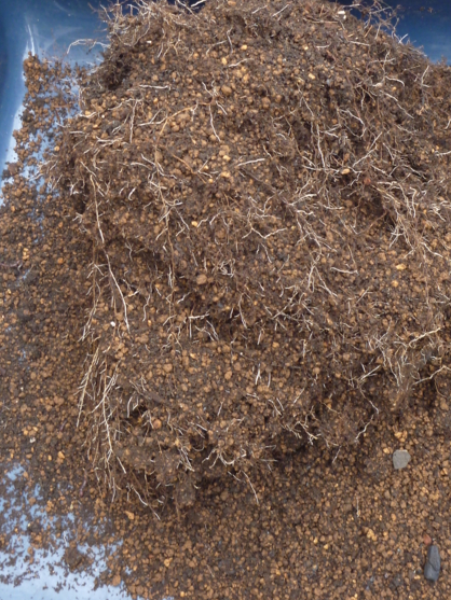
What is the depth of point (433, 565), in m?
0.670
